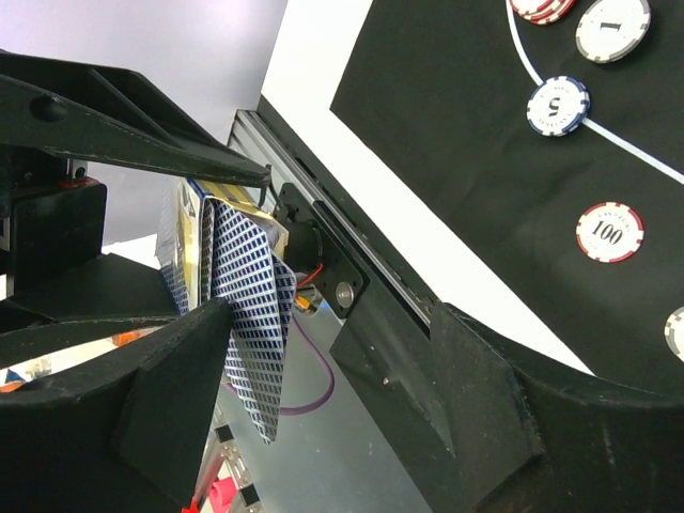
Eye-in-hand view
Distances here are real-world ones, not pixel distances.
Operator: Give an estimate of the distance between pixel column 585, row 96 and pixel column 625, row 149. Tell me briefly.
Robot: Roughly 0.044 metres.
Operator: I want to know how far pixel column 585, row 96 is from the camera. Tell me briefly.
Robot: The camera is 0.279 metres from pixel column 585, row 96.
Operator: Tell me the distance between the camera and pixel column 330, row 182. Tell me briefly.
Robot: Looks like 0.514 metres.
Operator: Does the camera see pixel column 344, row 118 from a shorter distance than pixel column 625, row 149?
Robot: No
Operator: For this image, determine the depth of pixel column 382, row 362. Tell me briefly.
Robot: The depth is 0.459 metres.
